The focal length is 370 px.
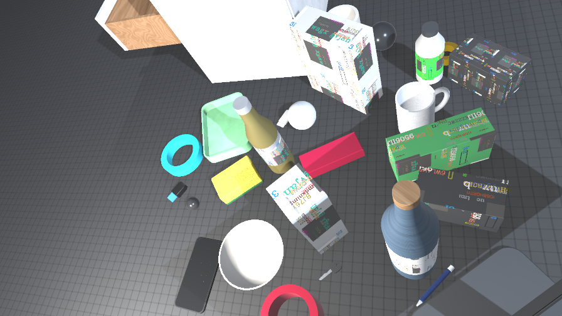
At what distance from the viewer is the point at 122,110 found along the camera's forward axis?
112.4cm

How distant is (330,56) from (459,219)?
1.260 ft

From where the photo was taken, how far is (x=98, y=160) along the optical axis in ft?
3.446

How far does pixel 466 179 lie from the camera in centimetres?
61.6

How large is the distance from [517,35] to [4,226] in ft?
4.629

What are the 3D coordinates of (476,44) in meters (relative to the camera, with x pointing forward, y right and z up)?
(0.729, 0.389, 0.225)

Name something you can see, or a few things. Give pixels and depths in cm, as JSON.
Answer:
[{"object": "sponge", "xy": [236, 180], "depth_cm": 81.6}, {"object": "ball", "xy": [302, 115], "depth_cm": 81.2}, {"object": "bottle", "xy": [264, 137], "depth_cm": 70.8}, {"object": "mug", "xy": [416, 101], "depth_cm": 75.7}]

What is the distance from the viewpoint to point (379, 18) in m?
0.954

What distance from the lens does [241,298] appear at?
0.722 metres

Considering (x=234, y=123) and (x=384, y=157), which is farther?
(x=234, y=123)

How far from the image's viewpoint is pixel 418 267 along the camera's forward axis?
1.833 ft

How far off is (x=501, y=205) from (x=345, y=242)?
273mm

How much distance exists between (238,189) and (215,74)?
371mm

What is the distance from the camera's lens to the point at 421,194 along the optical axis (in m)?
0.629

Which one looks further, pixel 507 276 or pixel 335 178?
pixel 335 178

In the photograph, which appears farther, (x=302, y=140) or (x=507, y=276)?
(x=302, y=140)

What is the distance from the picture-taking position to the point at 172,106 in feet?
3.466

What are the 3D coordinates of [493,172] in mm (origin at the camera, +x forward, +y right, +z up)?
(679, 395, -26)
